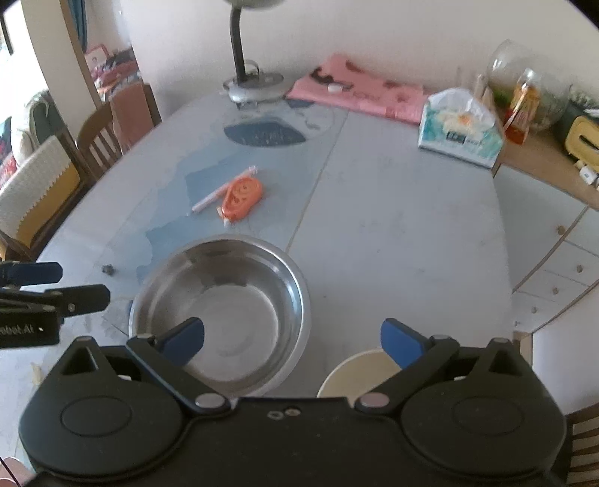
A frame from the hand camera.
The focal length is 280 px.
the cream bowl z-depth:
0.222m.
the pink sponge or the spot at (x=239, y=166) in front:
Not in frame.
